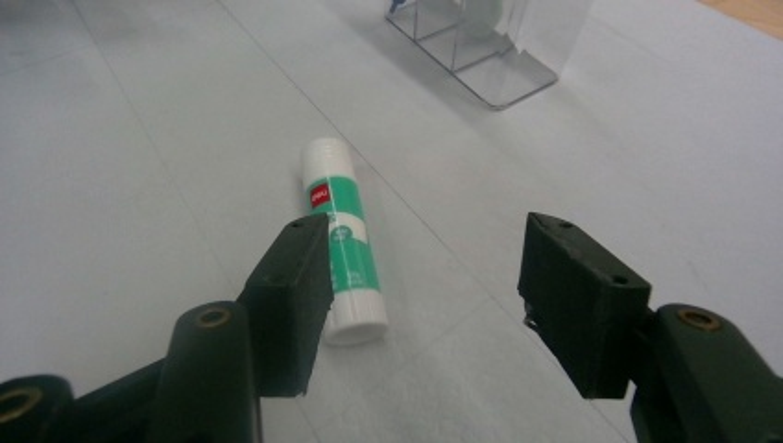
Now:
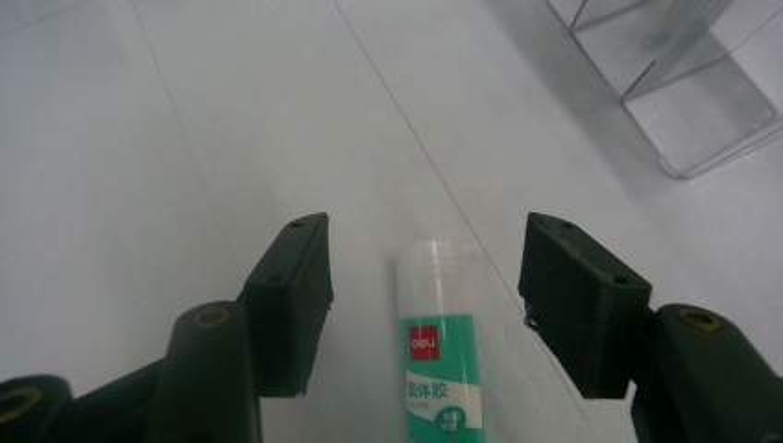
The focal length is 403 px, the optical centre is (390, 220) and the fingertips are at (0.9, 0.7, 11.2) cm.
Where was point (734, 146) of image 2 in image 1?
[529, 92]
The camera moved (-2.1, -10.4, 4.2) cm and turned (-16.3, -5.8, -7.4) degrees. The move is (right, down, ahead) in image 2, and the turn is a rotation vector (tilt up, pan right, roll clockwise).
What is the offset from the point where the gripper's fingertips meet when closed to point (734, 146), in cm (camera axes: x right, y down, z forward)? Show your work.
In image 1: (529, 92)
Lens distortion: small
Corrected for the turn = (529, 92) rotated by (16.3, 5.8, 7.4) degrees = (628, -34)
Shift in y = -34 - 146 = -180 px
Pixels from centre = -34 - 220 = -254 px
Depth = (focal length * move down - pixels from centre * move ahead) / shift = (403 * (-10.4) - (-254) * 4.2) / (-180) = (-4191.2 - (-1066.8)) / (-180) = -3124.4 / (-180) = 17.4 cm
Right of the camera = (x - centre x) * depth / focal length = (734 - 390) * 17.4 / 403 = 14.9 cm
Down from the camera = (y - centre y) * depth / focal length = (146 - 220) * 17.4 / 403 = -3.2 cm
Offset = (right, down, depth) - fingertips = (14.9, -3.2, 17.4) - (0.9, 0.7, 11.2) = (14.0, -3.9, 6.2) cm
Between the fingers? no
